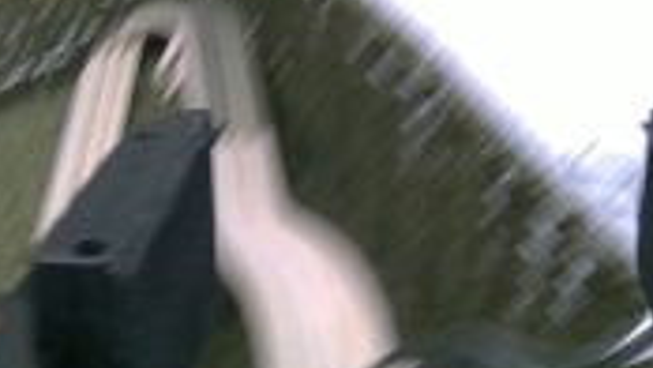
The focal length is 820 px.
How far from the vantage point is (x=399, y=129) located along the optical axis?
8.87 inches

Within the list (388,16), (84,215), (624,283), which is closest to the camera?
(84,215)

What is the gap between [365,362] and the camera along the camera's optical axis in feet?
0.61

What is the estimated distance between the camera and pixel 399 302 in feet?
0.91

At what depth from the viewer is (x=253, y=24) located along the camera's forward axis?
0.967 ft

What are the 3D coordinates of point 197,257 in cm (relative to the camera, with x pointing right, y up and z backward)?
(-1.5, -0.8, -9.4)

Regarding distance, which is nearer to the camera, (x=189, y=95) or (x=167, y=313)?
(x=167, y=313)

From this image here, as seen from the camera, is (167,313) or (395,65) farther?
(395,65)

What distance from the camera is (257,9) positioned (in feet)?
0.94

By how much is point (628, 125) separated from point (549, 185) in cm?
18.0

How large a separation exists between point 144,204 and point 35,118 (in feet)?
0.95

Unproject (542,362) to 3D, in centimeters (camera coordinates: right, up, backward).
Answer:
(5.5, -4.5, -21.1)

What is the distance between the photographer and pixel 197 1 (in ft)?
1.09

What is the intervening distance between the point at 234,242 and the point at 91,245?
5.84 inches

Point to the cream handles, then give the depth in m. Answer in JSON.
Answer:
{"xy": [309, 302], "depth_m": 0.196}

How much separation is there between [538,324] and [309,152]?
4.76 inches

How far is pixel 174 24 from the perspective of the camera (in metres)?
0.34

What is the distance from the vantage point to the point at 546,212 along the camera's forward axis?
17.9 centimetres
